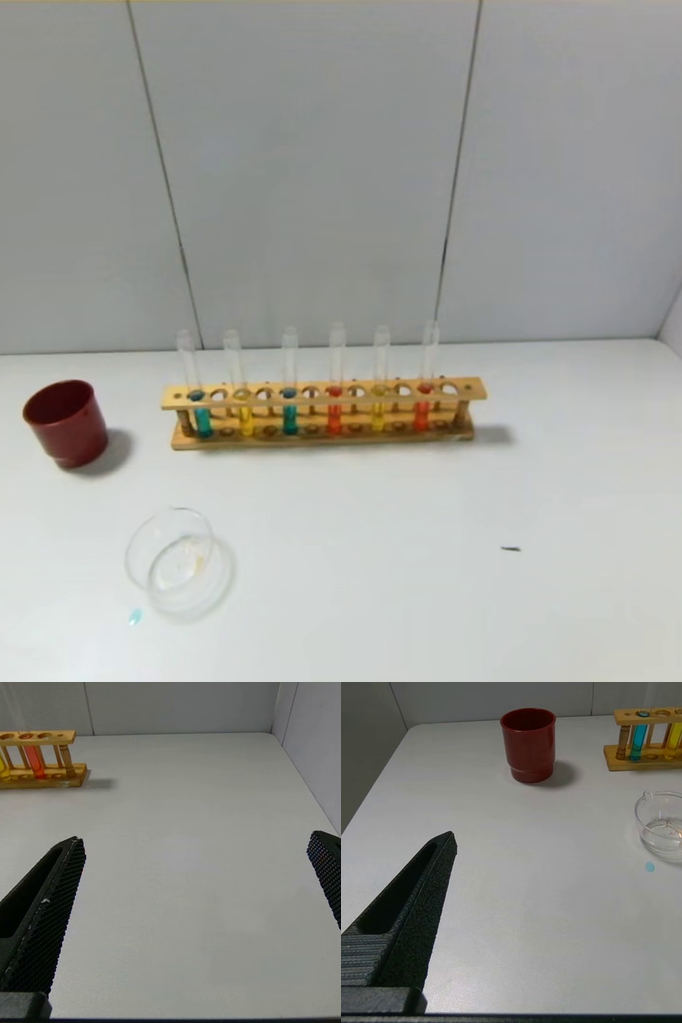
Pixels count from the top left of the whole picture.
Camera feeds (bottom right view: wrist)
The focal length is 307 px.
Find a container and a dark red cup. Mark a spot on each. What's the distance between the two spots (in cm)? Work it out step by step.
Container: pixel (671, 794), depth ≈ 40.4 cm
Dark red cup: pixel (528, 743), depth ≈ 43.2 cm
Difference in the image plane ≈ 20.7 cm
Depth difference = 43.2 − 40.4 = 2.8 cm
Straight-line distance = √(difference in the image plane² + depth difference²) = √(20.7² + 2.8²) = 20.9 cm
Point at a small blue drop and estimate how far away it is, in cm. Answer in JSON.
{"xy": [649, 866], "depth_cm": 36.2}
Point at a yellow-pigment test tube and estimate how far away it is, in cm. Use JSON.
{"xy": [674, 736], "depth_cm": 49.0}
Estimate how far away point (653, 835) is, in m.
0.37
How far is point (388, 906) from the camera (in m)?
0.08
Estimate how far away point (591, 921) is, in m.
0.32
